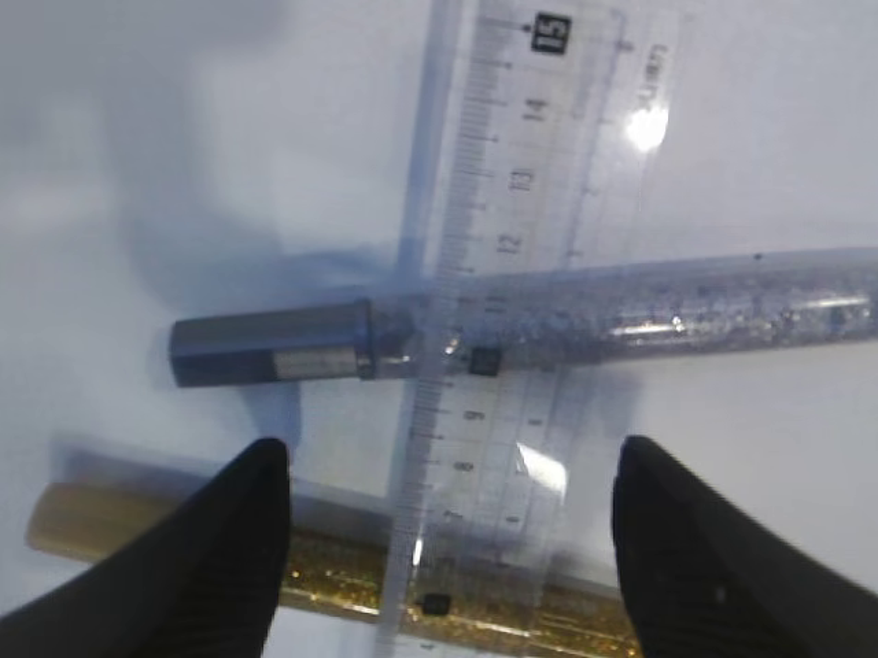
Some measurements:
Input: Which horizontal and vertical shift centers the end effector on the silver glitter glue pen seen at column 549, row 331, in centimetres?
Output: Right: 1.6 cm, up: 2.9 cm.
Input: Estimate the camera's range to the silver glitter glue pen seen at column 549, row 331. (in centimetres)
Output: 11.1 cm.
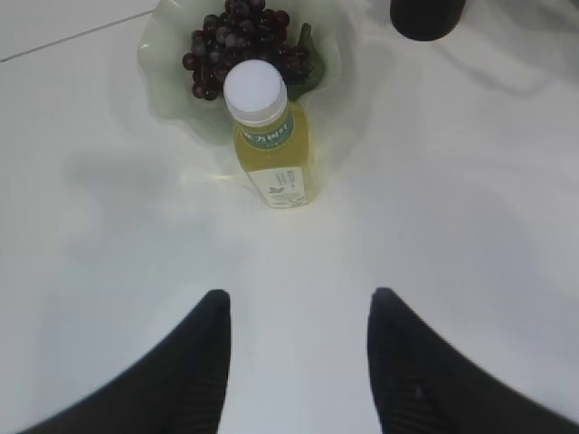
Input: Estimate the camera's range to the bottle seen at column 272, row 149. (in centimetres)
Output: 33.7 cm.
